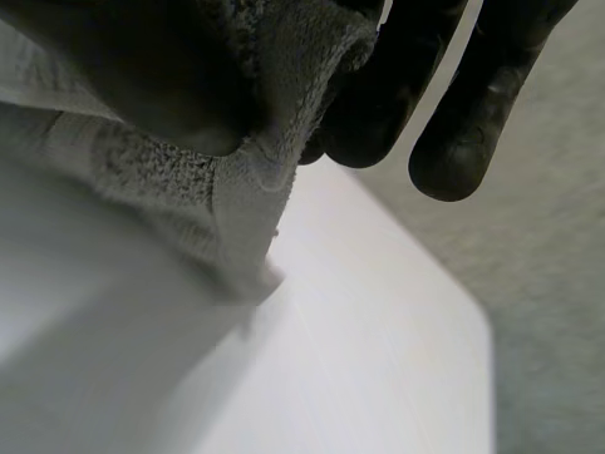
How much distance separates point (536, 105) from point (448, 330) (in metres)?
0.30

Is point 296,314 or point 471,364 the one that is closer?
point 296,314

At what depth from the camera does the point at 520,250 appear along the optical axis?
68.7 centimetres

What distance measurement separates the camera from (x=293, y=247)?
46.3 centimetres

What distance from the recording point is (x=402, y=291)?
0.56 m

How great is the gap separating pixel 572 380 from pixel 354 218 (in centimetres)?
43.1

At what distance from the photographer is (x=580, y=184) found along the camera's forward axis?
62.7 centimetres

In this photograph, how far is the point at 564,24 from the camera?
565 millimetres

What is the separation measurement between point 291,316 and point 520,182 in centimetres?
41.0

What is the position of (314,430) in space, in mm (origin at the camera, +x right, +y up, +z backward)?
(8, -141, -349)

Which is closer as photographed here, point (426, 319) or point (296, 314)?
point (296, 314)

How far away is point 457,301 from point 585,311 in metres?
0.18

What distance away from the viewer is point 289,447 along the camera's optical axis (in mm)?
325

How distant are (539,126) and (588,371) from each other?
1.201 feet

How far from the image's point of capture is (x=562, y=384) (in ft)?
2.44

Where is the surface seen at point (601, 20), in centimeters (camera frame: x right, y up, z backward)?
(33.9, 23.4, -55.1)

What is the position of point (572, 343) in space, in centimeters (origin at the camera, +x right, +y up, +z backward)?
(38.2, -16.4, -71.2)

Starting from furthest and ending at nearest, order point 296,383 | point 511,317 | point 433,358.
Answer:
point 511,317, point 433,358, point 296,383

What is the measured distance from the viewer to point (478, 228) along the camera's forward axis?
695 millimetres

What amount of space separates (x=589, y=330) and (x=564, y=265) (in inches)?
4.11

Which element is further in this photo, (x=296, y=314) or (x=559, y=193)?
(x=559, y=193)

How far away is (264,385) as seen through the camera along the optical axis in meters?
0.34

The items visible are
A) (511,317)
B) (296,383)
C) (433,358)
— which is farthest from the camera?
(511,317)
